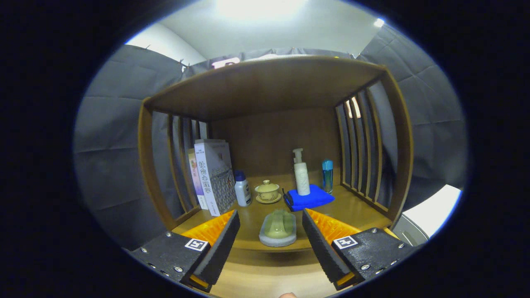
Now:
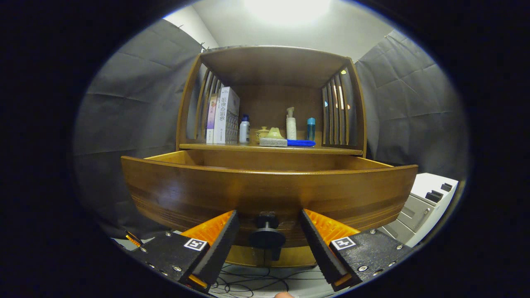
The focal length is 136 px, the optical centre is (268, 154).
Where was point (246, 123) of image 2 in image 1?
[241, 184]
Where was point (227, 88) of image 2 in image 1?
[202, 146]
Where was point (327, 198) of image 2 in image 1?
out of view
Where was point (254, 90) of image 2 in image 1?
[245, 124]
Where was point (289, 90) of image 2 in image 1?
[291, 115]
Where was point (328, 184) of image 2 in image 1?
out of view
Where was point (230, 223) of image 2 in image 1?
on the gripper
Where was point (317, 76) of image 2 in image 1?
[329, 95]
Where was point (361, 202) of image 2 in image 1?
out of view
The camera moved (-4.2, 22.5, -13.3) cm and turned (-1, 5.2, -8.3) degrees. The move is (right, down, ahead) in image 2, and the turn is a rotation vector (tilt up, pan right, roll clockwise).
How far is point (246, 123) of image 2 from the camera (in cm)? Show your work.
In image 1: (241, 184)
Lens distortion: too large to triangulate
Depth by eye ≈ 52.8 cm
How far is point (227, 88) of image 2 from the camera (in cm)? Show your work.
In image 1: (202, 146)
Lens distortion: too large to triangulate
Depth by eye ≈ 44.1 cm
